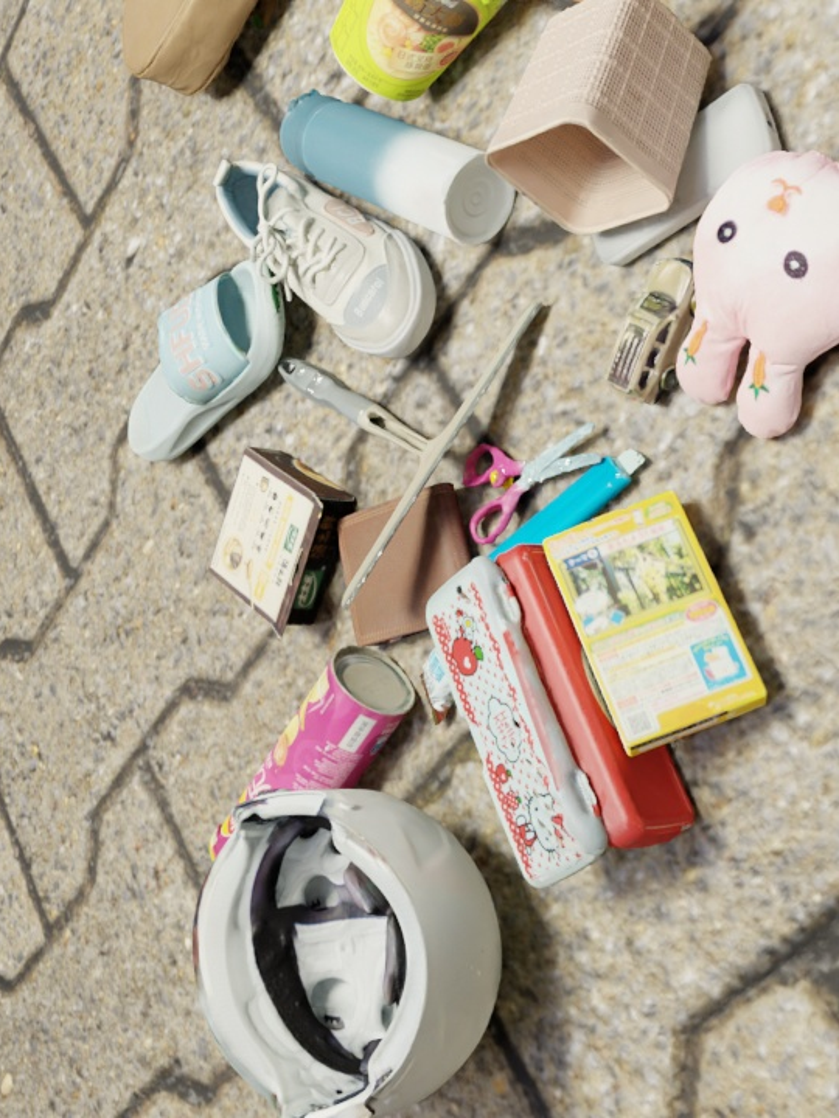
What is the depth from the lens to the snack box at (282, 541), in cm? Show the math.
Edge pixels: (304, 463), (256, 611)
True size across the view: about 12.3 cm
Size in pixels = sqrt((304 - 256)^2 + (611 - 463)^2) = 156 px
Focal length: about 1430 px
Distance from the camera = focal length * true size / size in pixels = 1430 * 12.3 / 156 = 112.8 cm
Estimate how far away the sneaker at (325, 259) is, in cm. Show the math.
Edge pixels: (222, 161), (428, 332)
True size across the view: about 20.1 cm
Size in pixels = sqrt((428 - 222)^2 + (332 - 161)^2) = 268 px
Distance from the camera = focal length * true size / size in pixels = 1430 * 20.1 / 268 = 107.3 cm
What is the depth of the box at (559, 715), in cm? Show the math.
Edge pixels: (475, 558), (632, 847)
True size across the view: about 20.6 cm
Size in pixels = sqrt((632 - 475)^2 + (847 - 558)^2) = 329 px
Distance from the camera = focal length * true size / size in pixels = 1430 * 20.6 / 329 = 89.5 cm
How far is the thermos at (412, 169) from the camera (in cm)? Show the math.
Edge pixels: (283, 119), (511, 213)
True size across the view: about 18.0 cm
Size in pixels = sqrt((511 - 283)^2 + (213 - 119)^2) = 247 px
Distance from the camera = focal length * true size / size in pixels = 1430 * 18.0 / 247 = 104.2 cm
